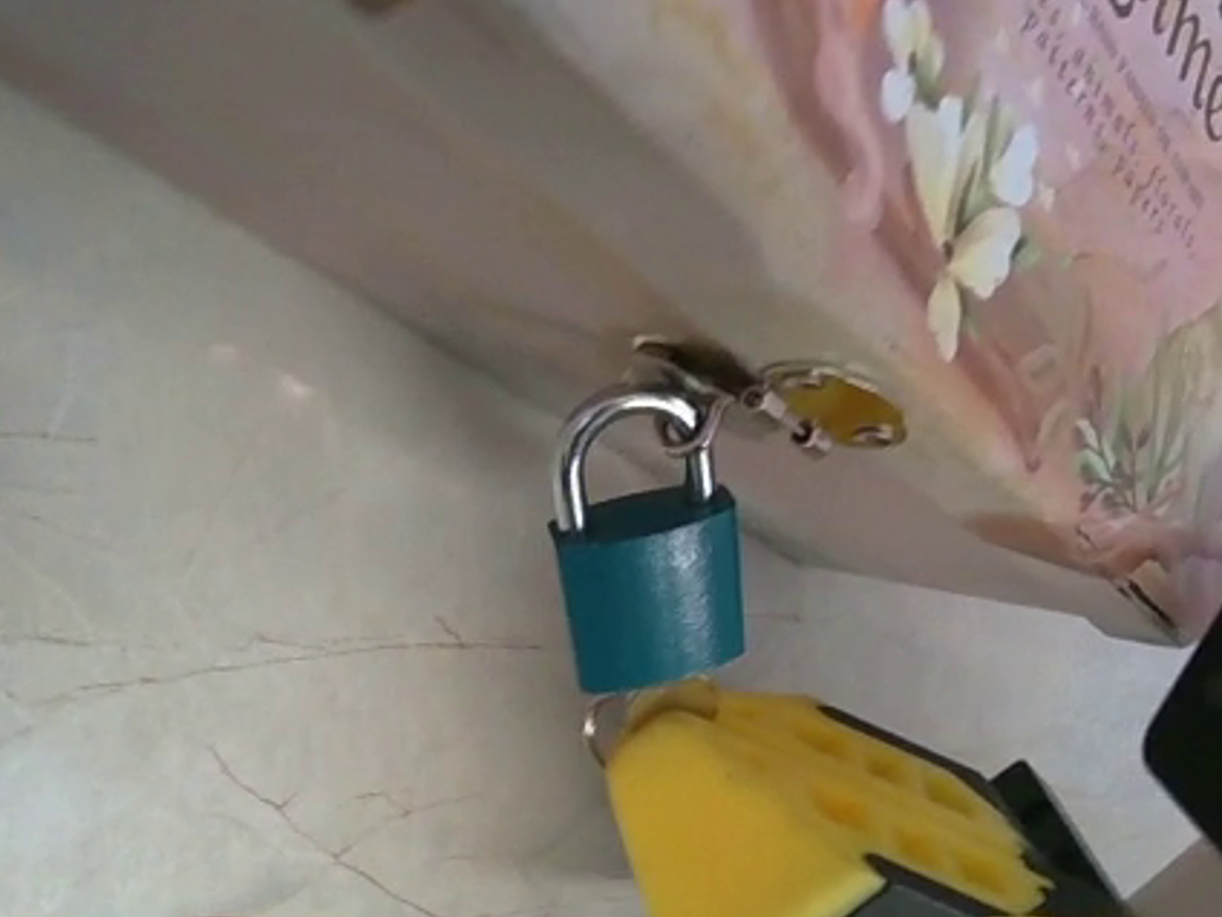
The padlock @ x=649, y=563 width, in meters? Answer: About 0.023 meters across.
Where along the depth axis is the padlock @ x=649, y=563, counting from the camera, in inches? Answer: That's 5.6 inches.
